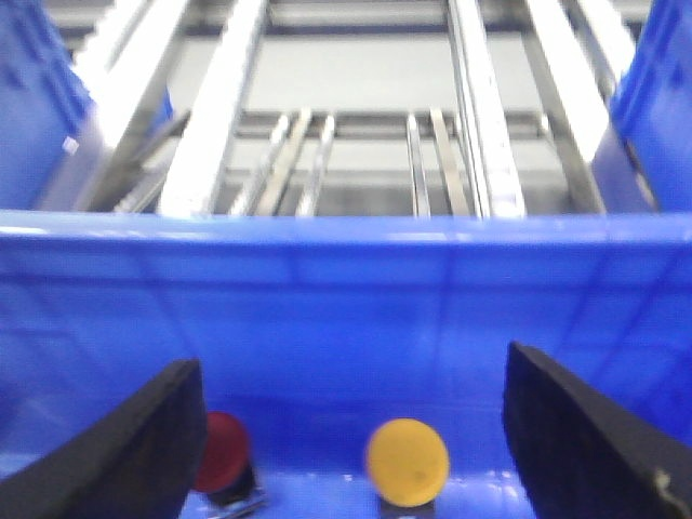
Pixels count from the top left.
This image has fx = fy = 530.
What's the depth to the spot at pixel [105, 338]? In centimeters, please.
Its depth is about 28.9 centimeters.
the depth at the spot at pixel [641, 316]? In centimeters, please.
It's about 24.8 centimeters away.
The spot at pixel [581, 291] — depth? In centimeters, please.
About 23.5 centimeters.
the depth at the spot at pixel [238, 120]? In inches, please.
That's 23.6 inches.
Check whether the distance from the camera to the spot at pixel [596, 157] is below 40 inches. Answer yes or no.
Yes.
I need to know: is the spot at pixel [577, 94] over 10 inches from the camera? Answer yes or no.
Yes.
